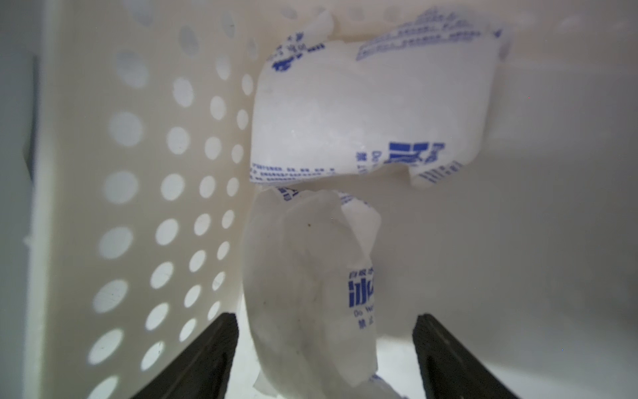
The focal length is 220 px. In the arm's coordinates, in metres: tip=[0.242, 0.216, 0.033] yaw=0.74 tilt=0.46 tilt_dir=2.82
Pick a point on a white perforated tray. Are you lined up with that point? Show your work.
White perforated tray: pixel (137, 172)
Going straight down, the gripper lands at: (322, 325)
Error right in the image ≈ -0.050 m
Error up in the image ≈ 0.059 m
Image right, in the arm's axes = (cos(yaw), sin(yaw)) = (cos(0.74), sin(0.74)) = (0.738, 0.674)
Image up, in the arm's axes = (-sin(yaw), cos(yaw)) = (-0.674, 0.738)
Move = error right × image right + error up × image up = -0.050 × (0.738, 0.674) + 0.059 × (-0.674, 0.738) = (-0.077, 0.010) m
Goal = tip + move = (0.242, 0.216) + (-0.077, 0.010) = (0.165, 0.226) m
Distance to move = √((-0.077)² + 0.010²) = 0.078 m
Lined up (within 0.02 m)? 0.078 ≥ 0.02, so no
